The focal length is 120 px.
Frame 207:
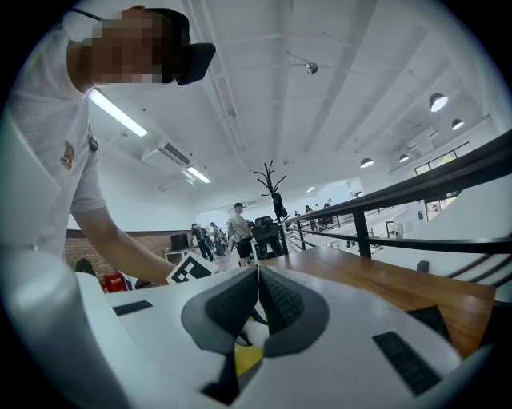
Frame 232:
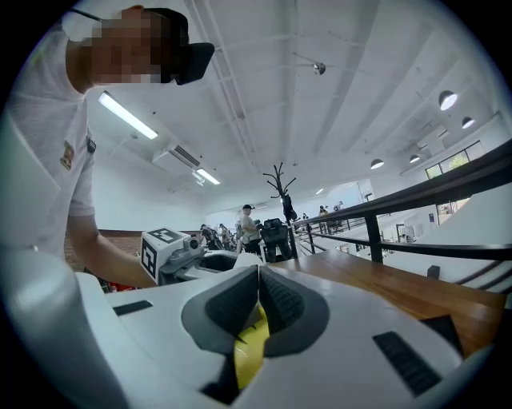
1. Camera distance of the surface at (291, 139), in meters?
about 3.77 m
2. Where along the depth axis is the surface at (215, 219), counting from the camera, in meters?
about 5.30 m
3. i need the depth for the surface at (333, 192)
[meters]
about 5.31 m
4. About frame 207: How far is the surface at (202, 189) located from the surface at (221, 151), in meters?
about 2.41 m
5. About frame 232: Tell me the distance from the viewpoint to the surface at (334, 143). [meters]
about 4.15 m
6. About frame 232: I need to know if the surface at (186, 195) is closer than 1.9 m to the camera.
no
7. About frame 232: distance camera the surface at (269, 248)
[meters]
about 2.54 m
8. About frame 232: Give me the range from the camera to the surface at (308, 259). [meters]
about 0.87 m
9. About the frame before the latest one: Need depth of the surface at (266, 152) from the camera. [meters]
about 4.57 m
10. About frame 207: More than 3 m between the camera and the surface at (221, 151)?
yes
